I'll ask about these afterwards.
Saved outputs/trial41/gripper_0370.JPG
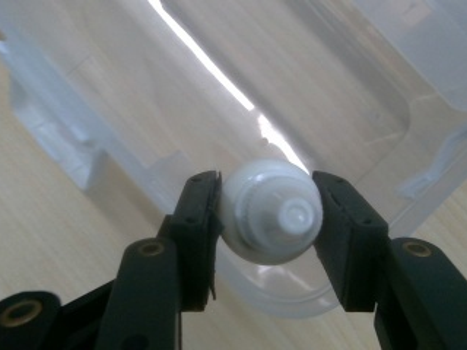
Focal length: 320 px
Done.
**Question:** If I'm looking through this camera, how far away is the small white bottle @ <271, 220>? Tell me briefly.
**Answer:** Maybe 7.8 centimetres.

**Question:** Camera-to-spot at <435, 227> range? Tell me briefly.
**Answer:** 25.0 centimetres or so.

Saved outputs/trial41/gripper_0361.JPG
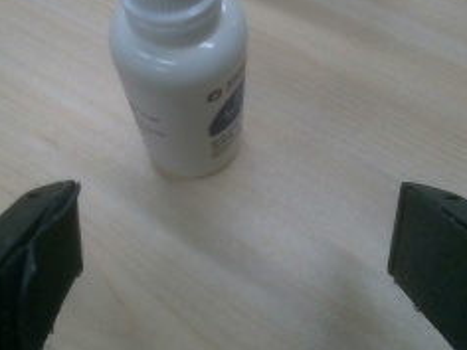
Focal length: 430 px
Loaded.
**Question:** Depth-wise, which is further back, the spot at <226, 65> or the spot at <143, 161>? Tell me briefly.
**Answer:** I think the spot at <143, 161>.

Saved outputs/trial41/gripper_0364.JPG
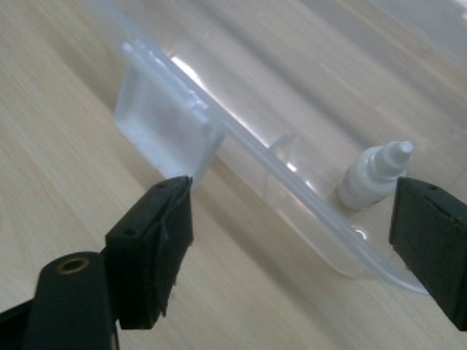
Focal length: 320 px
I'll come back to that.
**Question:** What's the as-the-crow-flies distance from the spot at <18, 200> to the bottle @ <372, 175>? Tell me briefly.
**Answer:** Straight line: 24.8 centimetres.

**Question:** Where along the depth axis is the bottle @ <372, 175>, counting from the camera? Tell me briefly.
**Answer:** The depth is 17.6 centimetres.

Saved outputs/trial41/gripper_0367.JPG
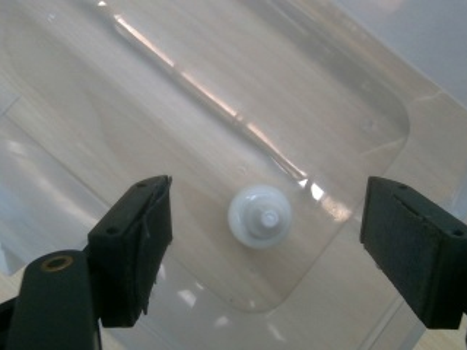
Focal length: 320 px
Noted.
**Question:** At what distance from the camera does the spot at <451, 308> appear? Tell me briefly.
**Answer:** Roughly 7.1 centimetres.

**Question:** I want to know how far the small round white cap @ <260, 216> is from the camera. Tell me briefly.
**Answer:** Somewhere near 20.2 centimetres.

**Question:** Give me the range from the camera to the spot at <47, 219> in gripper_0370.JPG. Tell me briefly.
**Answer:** 23.6 centimetres, roughly.

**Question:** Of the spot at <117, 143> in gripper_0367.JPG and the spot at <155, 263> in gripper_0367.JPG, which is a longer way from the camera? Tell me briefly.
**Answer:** That would be the spot at <117, 143> in gripper_0367.JPG.

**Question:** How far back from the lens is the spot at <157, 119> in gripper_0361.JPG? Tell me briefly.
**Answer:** 10.1 centimetres, roughly.

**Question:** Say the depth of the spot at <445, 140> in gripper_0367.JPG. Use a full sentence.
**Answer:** The camera is 21.4 centimetres from the spot at <445, 140> in gripper_0367.JPG.

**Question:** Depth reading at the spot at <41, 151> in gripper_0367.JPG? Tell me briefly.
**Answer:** I'd say 20.3 centimetres.

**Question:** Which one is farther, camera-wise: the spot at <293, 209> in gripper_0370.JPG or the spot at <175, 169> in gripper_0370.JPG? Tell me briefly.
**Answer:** The spot at <175, 169> in gripper_0370.JPG is the farther one.

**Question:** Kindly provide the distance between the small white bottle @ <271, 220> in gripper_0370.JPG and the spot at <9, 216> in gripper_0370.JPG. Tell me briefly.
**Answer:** Roughly 23.7 centimetres in a straight line.

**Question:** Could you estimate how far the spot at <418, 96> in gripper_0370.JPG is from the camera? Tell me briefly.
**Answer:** Estimated at 25.5 centimetres.

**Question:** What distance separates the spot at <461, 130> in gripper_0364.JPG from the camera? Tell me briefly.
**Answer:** That's 24.4 centimetres.

